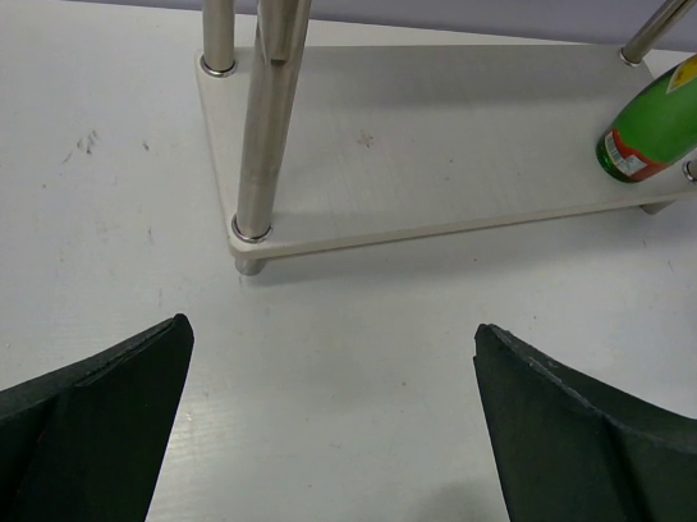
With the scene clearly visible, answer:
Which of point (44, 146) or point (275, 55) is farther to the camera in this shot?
point (44, 146)

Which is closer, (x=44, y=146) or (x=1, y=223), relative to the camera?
(x=1, y=223)

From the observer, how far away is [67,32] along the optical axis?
19.08 inches

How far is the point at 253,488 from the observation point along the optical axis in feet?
1.178

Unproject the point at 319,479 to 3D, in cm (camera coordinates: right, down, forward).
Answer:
(-2.2, 16.4, 37.2)

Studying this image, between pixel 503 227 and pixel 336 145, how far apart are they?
0.199 m

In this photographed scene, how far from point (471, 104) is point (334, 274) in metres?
0.210

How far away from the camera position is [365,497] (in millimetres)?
374

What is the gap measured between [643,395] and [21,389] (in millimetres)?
518

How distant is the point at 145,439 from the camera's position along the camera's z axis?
118mm

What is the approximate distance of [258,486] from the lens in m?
0.360

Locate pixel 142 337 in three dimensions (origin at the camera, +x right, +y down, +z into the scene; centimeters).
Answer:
(-5.2, 1.9, 12.6)

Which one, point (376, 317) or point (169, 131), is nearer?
point (376, 317)

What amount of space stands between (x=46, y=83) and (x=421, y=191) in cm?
35.3

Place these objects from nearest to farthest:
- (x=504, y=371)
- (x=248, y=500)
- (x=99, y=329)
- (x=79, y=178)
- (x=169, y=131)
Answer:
1. (x=504, y=371)
2. (x=248, y=500)
3. (x=99, y=329)
4. (x=79, y=178)
5. (x=169, y=131)

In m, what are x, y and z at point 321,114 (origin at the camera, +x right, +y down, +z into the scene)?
(-0.023, -0.126, 0.433)

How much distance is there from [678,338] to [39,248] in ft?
1.966

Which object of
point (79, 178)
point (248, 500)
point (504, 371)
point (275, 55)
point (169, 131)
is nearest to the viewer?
point (504, 371)

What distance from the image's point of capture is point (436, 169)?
436 millimetres

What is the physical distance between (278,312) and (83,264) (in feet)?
0.521

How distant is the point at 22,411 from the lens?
0.078m

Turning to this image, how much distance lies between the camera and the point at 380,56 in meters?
0.477

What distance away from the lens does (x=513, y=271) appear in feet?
1.606
